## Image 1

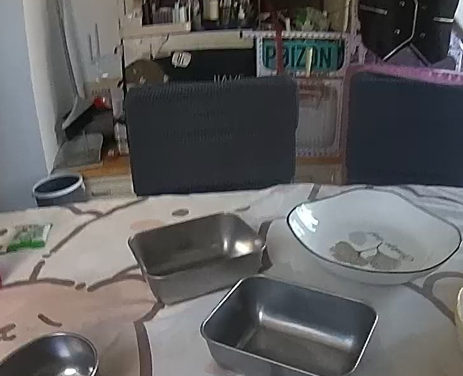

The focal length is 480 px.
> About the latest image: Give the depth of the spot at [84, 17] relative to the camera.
Around 247 centimetres
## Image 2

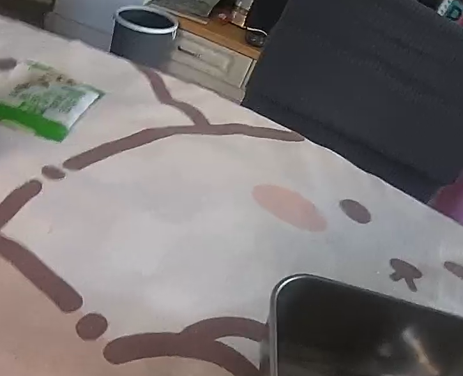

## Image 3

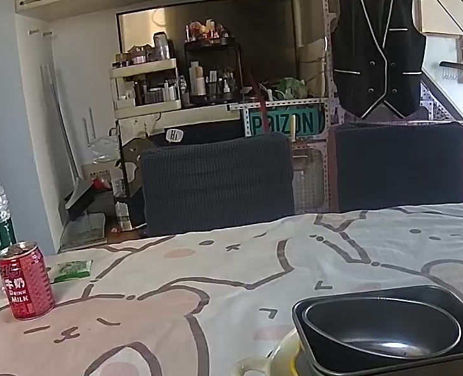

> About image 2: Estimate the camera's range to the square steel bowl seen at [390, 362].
Around 20 centimetres
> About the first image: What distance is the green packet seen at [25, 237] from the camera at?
Around 66 centimetres
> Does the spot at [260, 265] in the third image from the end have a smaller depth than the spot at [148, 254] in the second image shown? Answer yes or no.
No
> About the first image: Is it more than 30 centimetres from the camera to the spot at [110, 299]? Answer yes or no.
Yes
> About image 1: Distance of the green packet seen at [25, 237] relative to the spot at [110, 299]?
Around 23 centimetres
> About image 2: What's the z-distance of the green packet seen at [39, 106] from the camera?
Around 29 centimetres
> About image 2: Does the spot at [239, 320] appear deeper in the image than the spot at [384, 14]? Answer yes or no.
No
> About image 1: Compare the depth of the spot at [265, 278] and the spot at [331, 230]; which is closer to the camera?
The spot at [265, 278]
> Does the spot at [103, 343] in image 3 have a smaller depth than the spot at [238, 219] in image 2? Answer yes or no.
No
